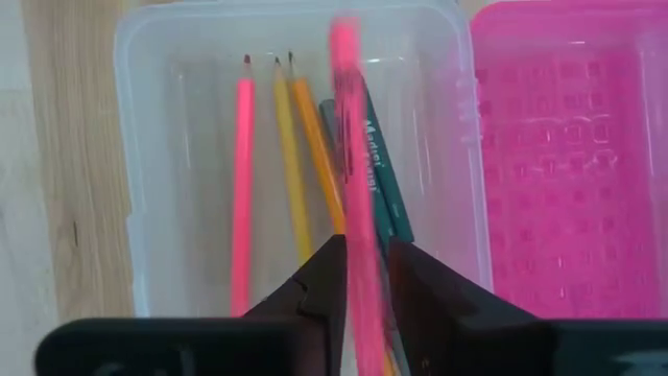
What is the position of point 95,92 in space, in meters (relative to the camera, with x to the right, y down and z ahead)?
(-0.105, -0.042, 0.148)

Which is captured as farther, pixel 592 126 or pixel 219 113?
pixel 592 126

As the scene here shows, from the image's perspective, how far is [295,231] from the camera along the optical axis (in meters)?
0.155

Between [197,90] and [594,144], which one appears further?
[594,144]

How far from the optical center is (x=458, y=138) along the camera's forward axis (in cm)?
14.0

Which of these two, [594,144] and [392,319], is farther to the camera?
[594,144]

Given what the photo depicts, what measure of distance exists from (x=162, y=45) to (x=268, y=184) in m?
0.069

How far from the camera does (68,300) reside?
14.6 cm

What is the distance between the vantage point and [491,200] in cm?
17.4

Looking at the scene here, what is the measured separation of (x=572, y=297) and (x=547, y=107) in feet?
0.337

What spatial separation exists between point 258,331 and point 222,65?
0.141 metres

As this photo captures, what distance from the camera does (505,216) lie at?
0.575 feet

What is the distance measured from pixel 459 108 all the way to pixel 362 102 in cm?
4.1

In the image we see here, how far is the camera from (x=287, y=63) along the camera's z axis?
0.149 meters

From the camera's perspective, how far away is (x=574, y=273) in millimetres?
182

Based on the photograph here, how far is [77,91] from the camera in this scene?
14.7 centimetres

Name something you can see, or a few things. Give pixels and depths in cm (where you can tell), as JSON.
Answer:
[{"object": "green pen", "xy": [378, 166], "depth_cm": 15.3}, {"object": "pink pen", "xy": [351, 157]}, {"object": "pink pencil", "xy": [242, 188], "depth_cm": 14.9}]

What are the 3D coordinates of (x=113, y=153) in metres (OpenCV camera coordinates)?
(-0.098, -0.016, 0.149)
